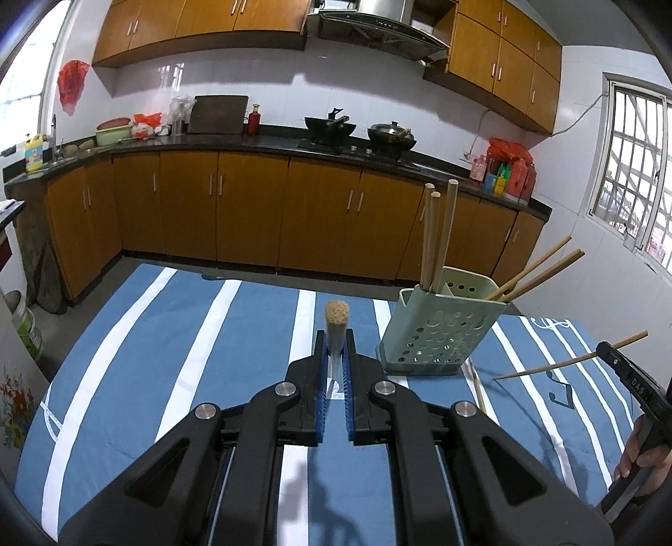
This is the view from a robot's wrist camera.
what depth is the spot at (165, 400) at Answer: 0.22 m
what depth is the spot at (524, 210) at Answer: 1.46 m
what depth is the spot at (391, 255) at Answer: 1.57 m
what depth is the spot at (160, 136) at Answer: 1.34 m
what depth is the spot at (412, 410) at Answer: 0.06 m
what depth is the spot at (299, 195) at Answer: 1.32 m
